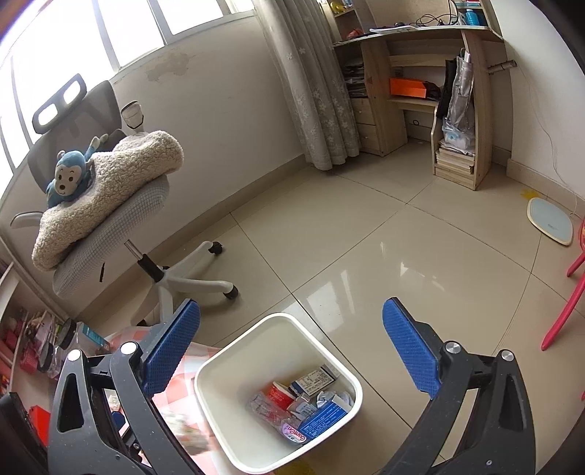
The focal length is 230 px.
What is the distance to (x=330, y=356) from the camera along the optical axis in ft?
0.936

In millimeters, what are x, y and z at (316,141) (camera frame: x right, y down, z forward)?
(121, -505, 1085)

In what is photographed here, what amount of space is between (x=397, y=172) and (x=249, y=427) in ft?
3.906

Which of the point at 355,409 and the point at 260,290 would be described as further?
the point at 260,290

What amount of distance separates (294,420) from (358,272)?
1.602 ft

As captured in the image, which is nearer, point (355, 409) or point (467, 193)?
point (355, 409)

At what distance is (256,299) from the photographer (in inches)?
29.95

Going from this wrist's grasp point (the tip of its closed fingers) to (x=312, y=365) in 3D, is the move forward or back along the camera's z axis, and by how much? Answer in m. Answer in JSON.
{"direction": "forward", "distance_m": 0.346}

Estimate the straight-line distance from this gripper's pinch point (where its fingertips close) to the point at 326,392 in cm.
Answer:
41.0

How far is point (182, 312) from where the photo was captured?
93 millimetres

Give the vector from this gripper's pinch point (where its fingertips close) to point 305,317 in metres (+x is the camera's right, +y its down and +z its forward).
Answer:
(0.038, 0.202, 0.523)

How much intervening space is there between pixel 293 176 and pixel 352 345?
1.076 meters

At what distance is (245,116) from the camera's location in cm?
110.0

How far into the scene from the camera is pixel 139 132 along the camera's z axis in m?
0.564

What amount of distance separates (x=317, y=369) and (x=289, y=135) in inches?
48.75

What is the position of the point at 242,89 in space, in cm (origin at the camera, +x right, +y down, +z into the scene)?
(-27.2, -81.9, 101.6)

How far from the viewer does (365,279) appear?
67.7 cm

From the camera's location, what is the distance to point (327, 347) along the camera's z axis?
1.839ft

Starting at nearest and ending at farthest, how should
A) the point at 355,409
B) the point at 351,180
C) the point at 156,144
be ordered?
the point at 355,409 < the point at 156,144 < the point at 351,180

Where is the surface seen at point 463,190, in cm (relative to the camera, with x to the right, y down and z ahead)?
(76.2, -21.4, 77.6)

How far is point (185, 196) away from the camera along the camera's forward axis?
1145mm

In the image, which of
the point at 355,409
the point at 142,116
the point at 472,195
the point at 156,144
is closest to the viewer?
the point at 355,409

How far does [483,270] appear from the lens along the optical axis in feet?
1.675

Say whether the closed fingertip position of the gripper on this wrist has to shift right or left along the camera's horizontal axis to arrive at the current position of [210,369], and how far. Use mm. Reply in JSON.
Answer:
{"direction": "left", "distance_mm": 148}

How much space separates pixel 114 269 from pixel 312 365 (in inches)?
50.83

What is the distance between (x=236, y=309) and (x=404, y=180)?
943mm
